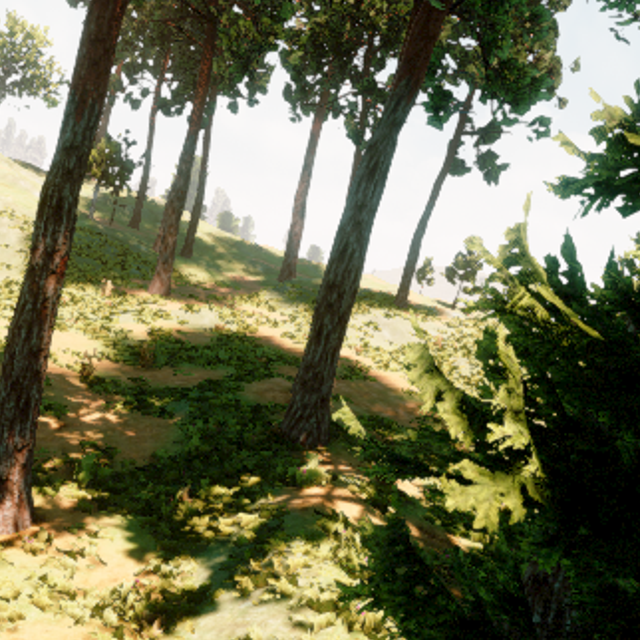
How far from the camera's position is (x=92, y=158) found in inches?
1583

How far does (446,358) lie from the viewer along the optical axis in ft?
93.5

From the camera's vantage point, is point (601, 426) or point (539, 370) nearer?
point (539, 370)

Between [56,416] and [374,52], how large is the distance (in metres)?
28.3

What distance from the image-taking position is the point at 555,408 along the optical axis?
109 inches

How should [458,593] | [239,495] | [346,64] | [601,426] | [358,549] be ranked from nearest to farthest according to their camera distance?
[601,426]
[358,549]
[458,593]
[239,495]
[346,64]

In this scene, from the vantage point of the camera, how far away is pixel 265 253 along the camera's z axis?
58.5 meters

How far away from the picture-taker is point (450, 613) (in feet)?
8.13

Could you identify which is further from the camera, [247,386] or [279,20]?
[279,20]

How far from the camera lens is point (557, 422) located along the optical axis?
109 inches

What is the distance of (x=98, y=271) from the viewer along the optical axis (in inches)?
1300

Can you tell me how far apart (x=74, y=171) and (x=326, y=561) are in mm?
6207

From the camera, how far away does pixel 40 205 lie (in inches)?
339

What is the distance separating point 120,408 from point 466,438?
14.2m

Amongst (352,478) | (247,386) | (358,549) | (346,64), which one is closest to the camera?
(358,549)

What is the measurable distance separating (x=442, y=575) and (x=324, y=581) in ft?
8.47

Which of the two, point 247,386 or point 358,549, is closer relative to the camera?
point 358,549

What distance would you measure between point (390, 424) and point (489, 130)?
2415cm

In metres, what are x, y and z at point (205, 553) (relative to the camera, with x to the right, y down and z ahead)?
(-1.64, 3.34, 8.78)

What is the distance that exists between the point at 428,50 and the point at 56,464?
11.0 metres

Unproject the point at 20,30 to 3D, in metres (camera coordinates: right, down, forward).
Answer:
(-25.73, -24.58, 54.58)

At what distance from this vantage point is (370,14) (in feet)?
109

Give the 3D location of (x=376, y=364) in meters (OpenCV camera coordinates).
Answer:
(2.30, 1.95, 26.64)
